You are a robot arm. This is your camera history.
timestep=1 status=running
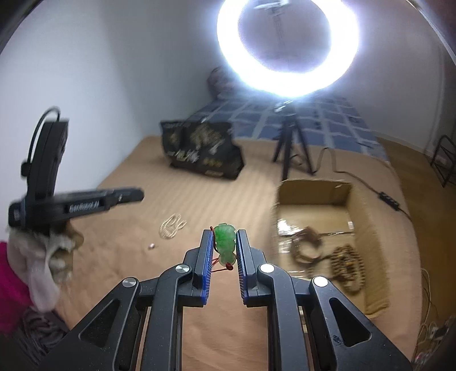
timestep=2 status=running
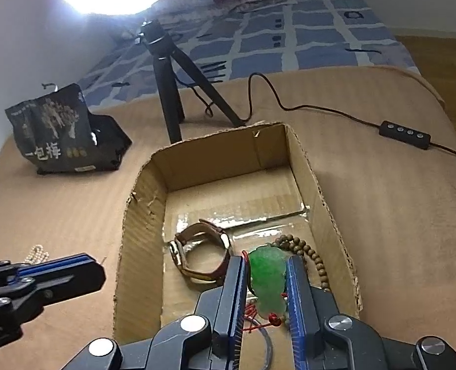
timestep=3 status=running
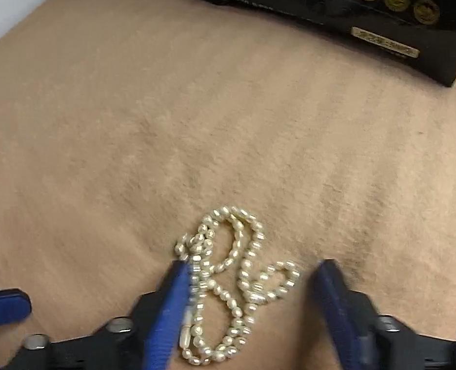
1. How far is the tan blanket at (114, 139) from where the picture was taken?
158 mm
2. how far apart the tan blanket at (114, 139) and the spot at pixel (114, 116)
18 mm
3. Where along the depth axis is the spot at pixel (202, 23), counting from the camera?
206 mm
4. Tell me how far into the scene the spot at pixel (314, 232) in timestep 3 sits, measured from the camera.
120 mm
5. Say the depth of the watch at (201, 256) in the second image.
296 mm
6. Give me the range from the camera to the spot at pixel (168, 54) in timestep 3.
191 mm
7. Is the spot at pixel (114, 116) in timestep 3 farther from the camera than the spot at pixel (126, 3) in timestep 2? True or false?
false
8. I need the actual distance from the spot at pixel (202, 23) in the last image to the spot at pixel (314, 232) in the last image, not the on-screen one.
177 mm
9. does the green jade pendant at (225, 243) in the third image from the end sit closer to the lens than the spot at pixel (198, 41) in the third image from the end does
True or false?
true
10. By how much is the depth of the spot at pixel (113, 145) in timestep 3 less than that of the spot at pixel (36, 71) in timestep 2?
606 mm
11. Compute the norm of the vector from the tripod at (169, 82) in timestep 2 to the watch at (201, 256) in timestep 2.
217 mm
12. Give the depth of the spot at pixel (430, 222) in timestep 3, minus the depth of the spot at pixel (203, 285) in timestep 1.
43 mm
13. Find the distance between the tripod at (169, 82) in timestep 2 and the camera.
363 mm
